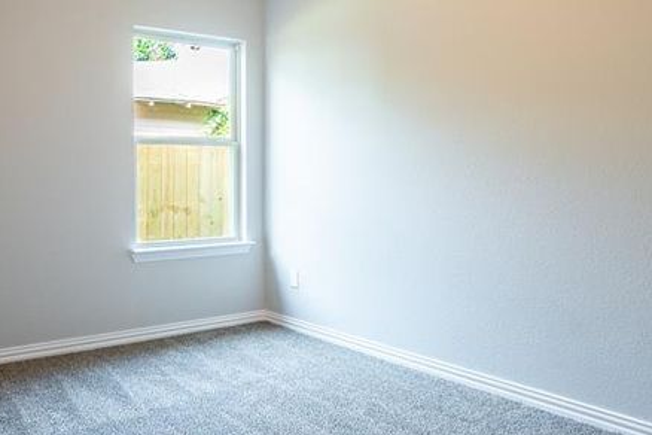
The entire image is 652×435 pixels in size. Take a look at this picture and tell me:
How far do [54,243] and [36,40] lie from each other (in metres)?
1.16

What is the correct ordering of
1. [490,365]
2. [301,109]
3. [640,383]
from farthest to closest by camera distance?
[301,109] > [490,365] > [640,383]

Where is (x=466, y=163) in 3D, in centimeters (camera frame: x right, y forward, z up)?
(68, 313, 28)

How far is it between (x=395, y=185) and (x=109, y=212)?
1.72 metres

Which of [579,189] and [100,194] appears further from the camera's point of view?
[100,194]

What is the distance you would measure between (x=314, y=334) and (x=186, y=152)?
1.46 meters

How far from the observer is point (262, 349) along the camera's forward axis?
3692mm

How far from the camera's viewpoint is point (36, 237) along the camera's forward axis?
3.34 metres

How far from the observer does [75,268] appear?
3.49 meters

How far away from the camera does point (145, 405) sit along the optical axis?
2.77m

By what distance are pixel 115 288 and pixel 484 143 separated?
2.28 meters

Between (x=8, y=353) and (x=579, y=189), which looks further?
(x=8, y=353)

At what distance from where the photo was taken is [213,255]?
4097 millimetres

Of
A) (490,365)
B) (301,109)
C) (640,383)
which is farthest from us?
(301,109)

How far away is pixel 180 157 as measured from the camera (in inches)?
157

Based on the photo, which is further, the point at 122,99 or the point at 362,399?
the point at 122,99

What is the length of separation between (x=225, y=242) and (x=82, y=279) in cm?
102

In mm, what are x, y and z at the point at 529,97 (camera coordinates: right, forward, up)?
(901, 2883, 553)

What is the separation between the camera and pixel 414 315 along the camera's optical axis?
3.42 meters

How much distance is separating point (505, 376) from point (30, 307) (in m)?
2.54

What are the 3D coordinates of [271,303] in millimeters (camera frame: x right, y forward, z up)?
(-411, 4364, -598)

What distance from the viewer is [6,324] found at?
3.26 metres

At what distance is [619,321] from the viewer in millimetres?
2668
